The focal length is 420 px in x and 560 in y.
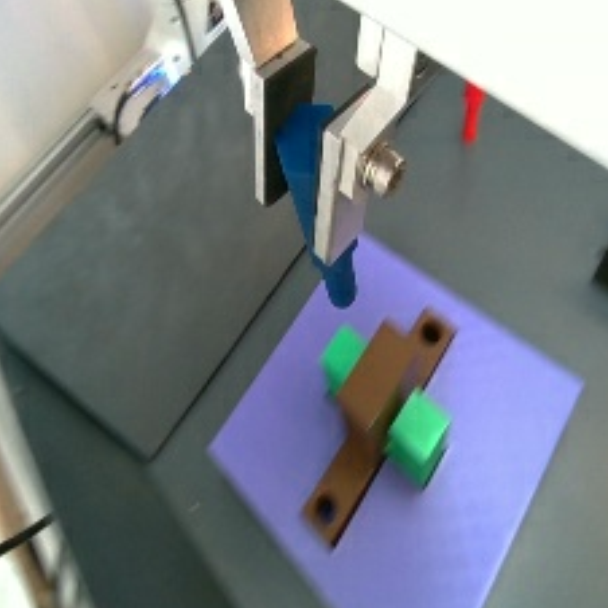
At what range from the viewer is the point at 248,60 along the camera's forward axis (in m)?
0.131

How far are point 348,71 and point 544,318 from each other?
31.9 centimetres

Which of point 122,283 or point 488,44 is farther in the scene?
point 122,283

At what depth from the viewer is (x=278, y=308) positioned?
50.5 cm

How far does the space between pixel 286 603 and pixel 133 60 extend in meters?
0.743

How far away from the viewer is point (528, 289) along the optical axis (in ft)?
1.494

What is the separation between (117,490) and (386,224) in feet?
1.213

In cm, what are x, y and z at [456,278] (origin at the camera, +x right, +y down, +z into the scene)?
(16.8, -2.1, 47.7)

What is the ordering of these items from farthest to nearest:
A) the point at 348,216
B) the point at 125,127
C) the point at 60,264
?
the point at 125,127, the point at 60,264, the point at 348,216

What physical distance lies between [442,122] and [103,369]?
0.483 m

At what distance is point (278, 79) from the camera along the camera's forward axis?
13.4 cm

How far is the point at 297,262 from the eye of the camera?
1.728 feet

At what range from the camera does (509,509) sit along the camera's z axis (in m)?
0.328

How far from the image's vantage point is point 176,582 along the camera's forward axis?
0.348 m

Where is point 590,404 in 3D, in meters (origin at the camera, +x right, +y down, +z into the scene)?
(0.262, 0.069, 0.399)

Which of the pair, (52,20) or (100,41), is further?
(100,41)

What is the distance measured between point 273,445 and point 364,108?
1.001ft

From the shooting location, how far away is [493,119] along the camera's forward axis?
1.830ft

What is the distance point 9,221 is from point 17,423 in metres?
0.551

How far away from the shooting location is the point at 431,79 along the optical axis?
603 mm

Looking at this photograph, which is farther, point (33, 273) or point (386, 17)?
point (33, 273)

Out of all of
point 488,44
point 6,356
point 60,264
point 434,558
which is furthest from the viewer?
point 60,264

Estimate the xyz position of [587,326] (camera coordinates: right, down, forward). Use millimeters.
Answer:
(278, 17, 427)
